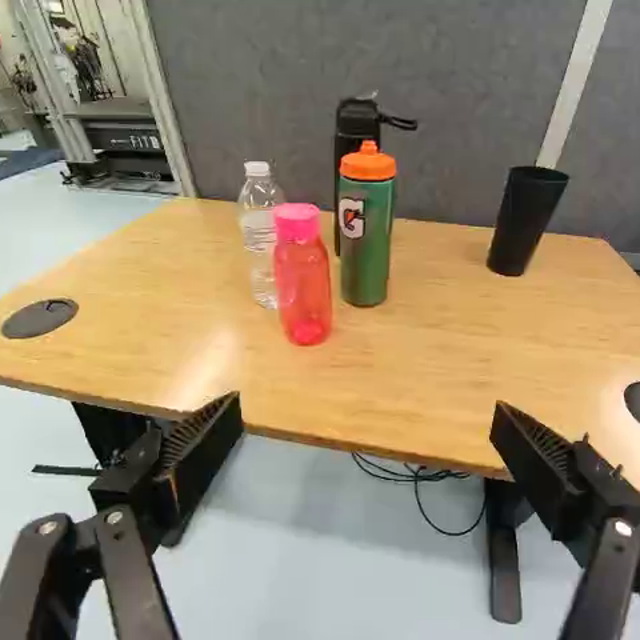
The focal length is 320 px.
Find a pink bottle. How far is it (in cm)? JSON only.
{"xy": [302, 266], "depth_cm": 35.0}
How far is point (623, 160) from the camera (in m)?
0.644
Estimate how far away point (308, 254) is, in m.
0.347
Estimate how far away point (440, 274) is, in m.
0.577
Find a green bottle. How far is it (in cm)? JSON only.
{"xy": [367, 172], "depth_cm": 37.0}
